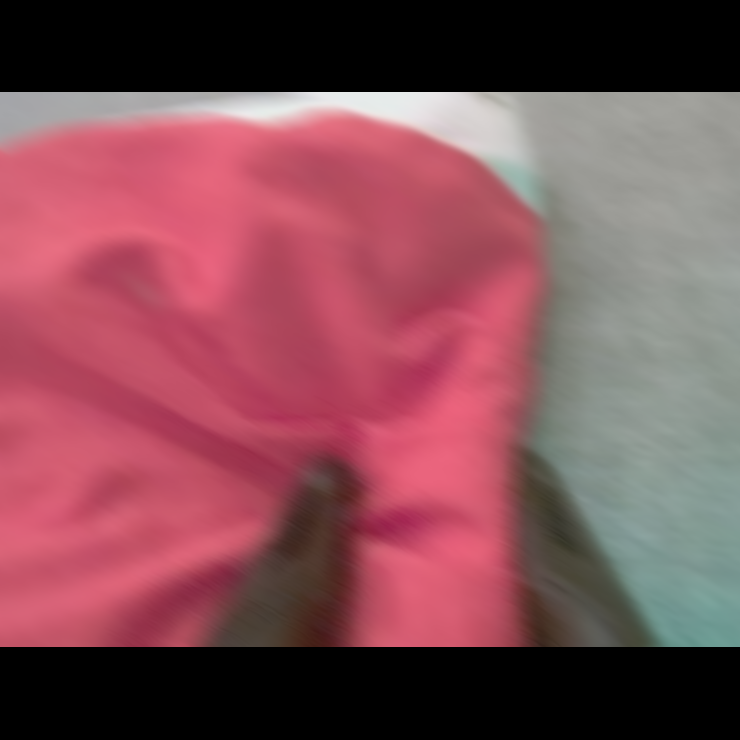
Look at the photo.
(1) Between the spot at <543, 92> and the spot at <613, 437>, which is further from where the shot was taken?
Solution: The spot at <543, 92>.
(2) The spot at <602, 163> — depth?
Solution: Approx. 5.1 inches.
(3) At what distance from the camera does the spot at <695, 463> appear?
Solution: Approx. 3.6 inches.
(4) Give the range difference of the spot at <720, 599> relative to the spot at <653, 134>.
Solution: Approx. -1.9 inches.
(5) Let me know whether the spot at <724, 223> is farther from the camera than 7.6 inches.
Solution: No.
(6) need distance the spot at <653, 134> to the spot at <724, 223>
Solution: Approx. 1.1 inches.
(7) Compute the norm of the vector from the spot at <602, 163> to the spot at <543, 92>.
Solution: Approx. 1.1 inches.
